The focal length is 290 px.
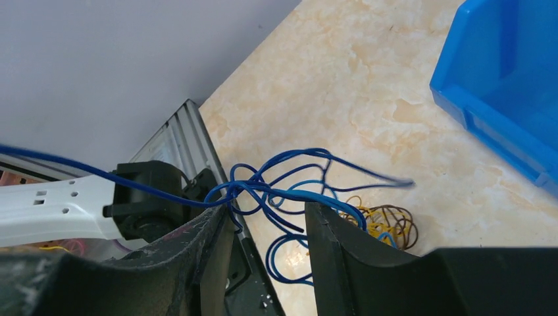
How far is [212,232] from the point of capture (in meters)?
0.095

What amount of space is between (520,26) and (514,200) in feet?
0.464

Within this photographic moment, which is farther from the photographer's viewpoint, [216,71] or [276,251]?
[216,71]

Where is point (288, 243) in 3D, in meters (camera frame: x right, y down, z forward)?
(0.011, 0.100, 0.339)

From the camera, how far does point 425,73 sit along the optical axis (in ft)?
1.061

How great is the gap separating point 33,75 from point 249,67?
359 mm

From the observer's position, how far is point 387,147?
315 millimetres

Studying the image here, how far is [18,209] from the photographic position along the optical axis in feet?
0.904

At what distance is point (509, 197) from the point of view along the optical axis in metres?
0.236

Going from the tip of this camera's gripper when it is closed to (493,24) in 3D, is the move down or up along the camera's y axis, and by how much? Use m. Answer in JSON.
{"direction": "up", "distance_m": 0.124}

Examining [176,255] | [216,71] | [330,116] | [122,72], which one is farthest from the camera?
[216,71]

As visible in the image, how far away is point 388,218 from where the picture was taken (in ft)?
0.934

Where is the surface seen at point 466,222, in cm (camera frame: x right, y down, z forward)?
(16.4, 5.4, 24.7)

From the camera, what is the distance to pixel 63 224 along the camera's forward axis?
0.286 metres

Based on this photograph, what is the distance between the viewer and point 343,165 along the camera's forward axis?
33.9cm

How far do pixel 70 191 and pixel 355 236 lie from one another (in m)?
0.318

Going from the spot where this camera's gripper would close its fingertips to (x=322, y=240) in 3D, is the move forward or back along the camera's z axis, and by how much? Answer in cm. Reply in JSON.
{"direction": "back", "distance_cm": 5.1}

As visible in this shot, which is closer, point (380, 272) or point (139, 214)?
point (380, 272)

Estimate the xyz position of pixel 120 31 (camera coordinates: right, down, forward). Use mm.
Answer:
(-270, -217, 478)

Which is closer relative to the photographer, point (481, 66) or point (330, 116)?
point (481, 66)

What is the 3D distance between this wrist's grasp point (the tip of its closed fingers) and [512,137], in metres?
0.185

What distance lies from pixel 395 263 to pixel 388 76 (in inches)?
13.05

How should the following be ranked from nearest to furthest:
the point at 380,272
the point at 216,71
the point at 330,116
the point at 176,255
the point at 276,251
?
1. the point at 380,272
2. the point at 176,255
3. the point at 276,251
4. the point at 330,116
5. the point at 216,71

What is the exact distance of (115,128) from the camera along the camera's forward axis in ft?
1.923

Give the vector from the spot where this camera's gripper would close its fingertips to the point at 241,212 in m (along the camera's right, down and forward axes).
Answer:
(-0.049, 0.052, 0.247)

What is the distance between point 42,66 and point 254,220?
1.430 feet

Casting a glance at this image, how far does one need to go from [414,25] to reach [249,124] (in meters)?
0.272
